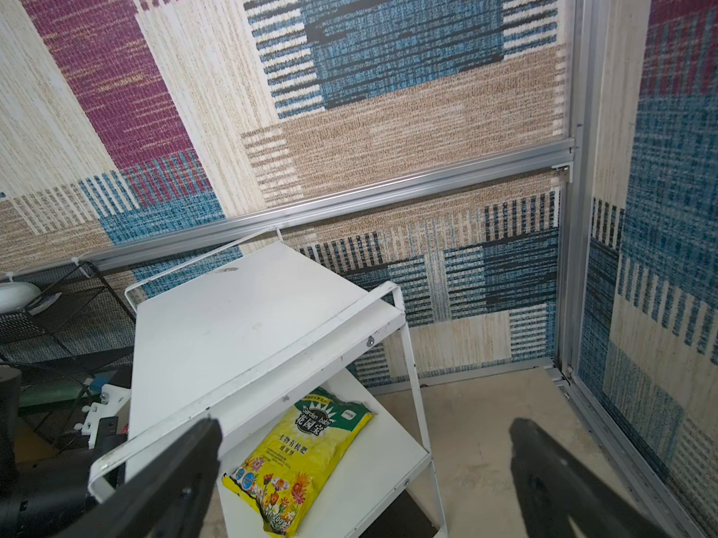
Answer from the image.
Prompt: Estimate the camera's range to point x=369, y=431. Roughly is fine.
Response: ~0.36 m

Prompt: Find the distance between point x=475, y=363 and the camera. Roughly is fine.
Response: ~0.65 m

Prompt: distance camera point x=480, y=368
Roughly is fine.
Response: ~0.64 m

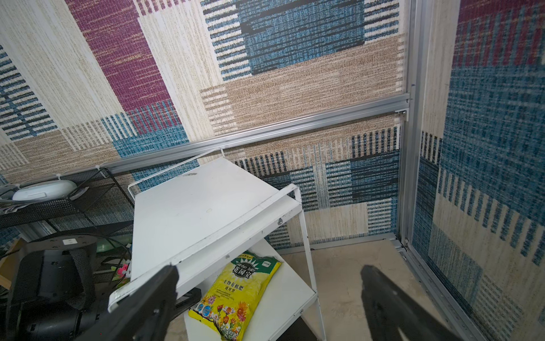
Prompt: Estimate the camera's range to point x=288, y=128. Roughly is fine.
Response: ~0.48 m

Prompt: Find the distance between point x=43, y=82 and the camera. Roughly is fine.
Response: ~0.47 m

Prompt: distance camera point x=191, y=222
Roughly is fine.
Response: ~0.27 m

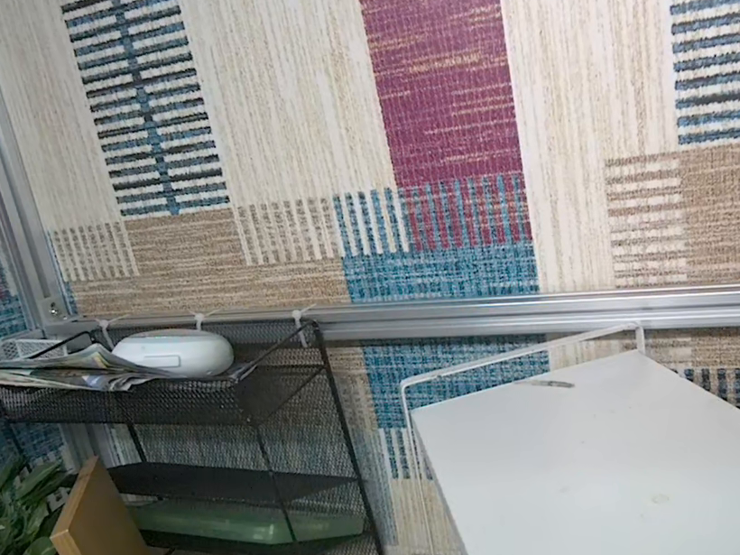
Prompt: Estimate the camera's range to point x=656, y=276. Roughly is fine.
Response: ~0.52 m

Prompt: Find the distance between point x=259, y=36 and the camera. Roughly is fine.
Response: ~0.66 m

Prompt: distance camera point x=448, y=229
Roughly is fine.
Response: ~0.61 m

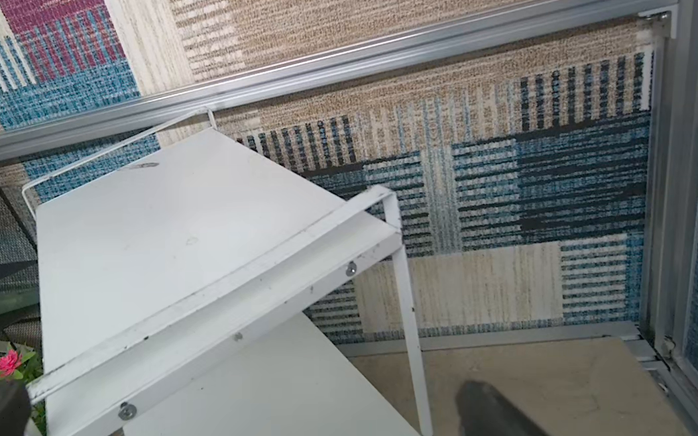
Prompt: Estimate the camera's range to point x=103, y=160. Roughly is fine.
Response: ~0.56 m

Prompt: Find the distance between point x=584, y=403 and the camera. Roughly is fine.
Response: ~0.59 m

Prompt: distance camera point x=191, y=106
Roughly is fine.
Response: ~0.51 m

